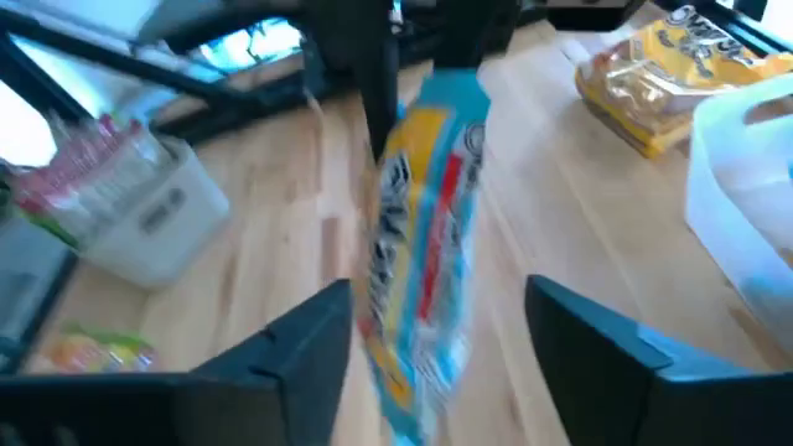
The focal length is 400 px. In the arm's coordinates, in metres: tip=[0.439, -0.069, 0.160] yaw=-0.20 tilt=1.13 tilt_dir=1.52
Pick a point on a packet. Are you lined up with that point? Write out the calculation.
Packet: at (421, 248)
Spot straight below the gripper: below the picture
Gap right in the picture ≈ -0.010 m
Gap up in the picture ≈ 0.030 m
Picture right, in the arm's axes = (cos(yaw), sin(yaw)) = (cos(-0.20), sin(-0.20)) = (0.980, -0.199)
Picture up, in the arm's axes = (-sin(yaw), cos(yaw)) = (0.199, 0.980)
Move = gap right × picture right + gap up × picture up = -0.010 × (0.980, -0.199) + 0.030 × (0.199, 0.980) = (-0.004, 0.031) m
Goal = tip + move = (0.439, -0.069) + (-0.004, 0.031) = (0.435, -0.038) m
Length of the move = √((-0.004)² + 0.031²) = 0.031 m
Lined up (within 0.02 m)? 0.031 ≥ 0.02, so no
